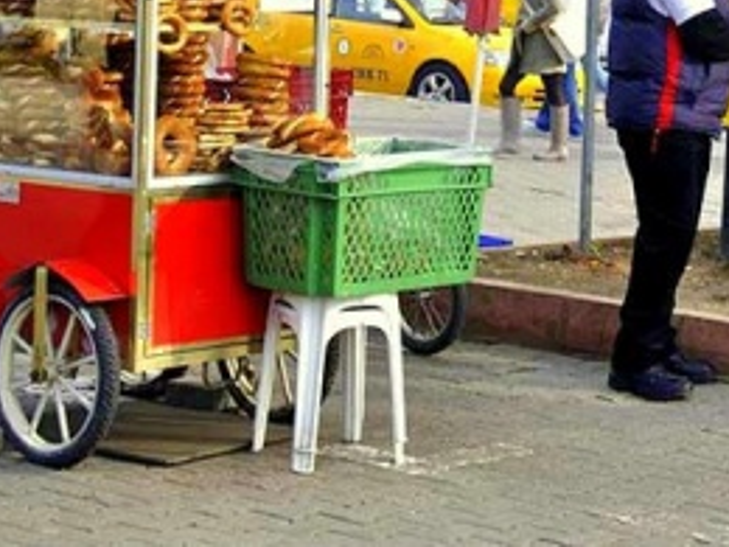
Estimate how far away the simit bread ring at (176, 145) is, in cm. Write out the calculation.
Edges: (176, 116), (176, 175)
True size: about 19.7 cm
Size in the image = 175 - 116 = 59 px
Focal length: about 2330 px
Distance = focal length * true size / size in the image = 2330 * 19.7 / 59 = 778.0 cm
